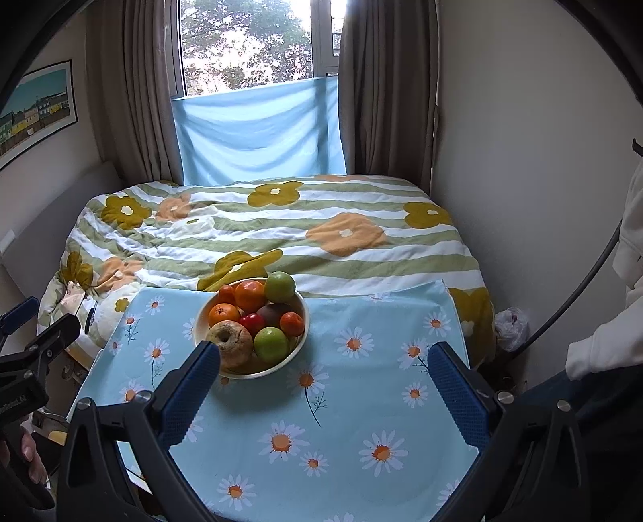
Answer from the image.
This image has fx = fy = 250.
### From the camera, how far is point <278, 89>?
1173 millimeters

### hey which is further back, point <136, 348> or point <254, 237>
point <254, 237>

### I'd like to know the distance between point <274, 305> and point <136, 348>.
309 millimeters

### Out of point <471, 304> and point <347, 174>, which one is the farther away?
point <347, 174>

